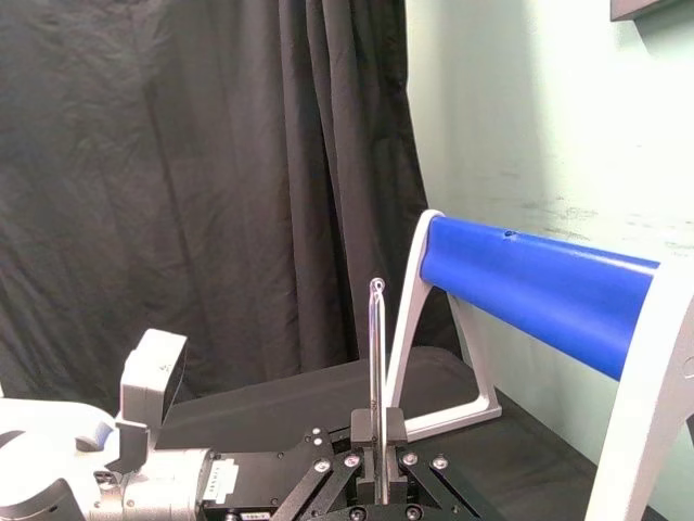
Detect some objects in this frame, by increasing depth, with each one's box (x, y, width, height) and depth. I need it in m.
blue and white rack: [385, 211, 309, 310]; 0.235 m
black curtain: [0, 0, 426, 411]; 1.105 m

